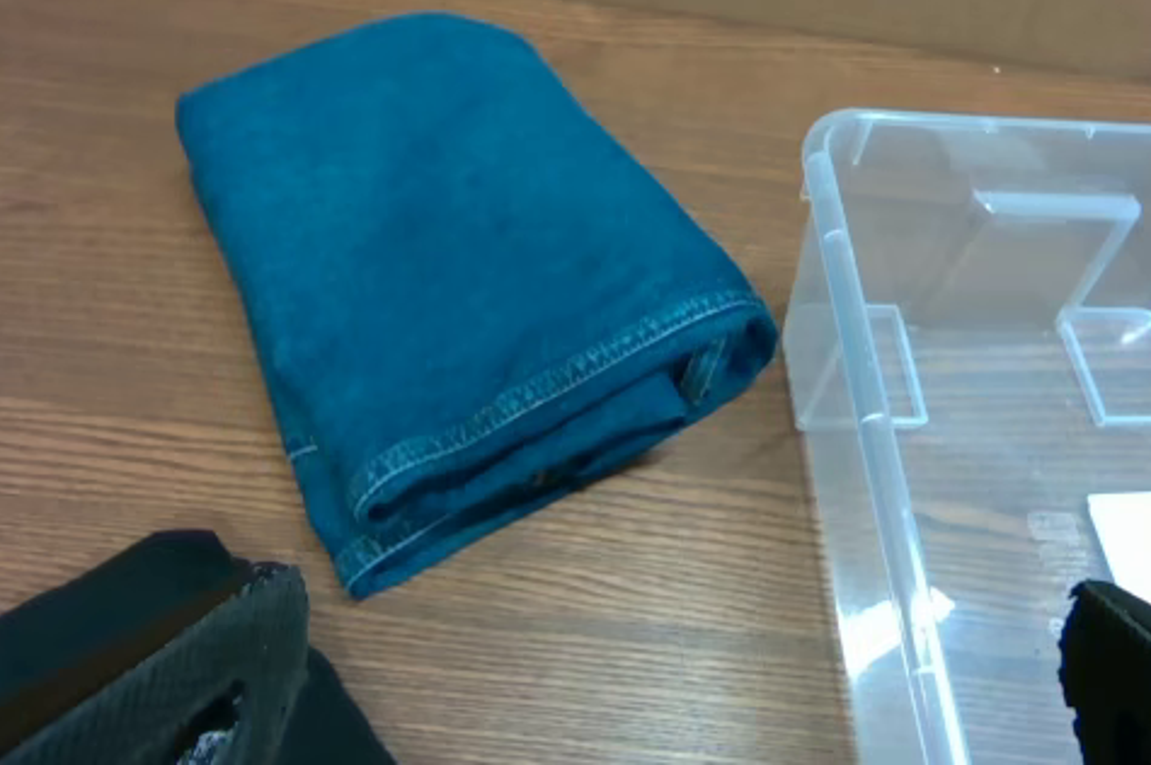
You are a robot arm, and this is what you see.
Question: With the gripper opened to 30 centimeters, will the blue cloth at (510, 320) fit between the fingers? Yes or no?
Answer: yes

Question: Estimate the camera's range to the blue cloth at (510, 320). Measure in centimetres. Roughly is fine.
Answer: 35

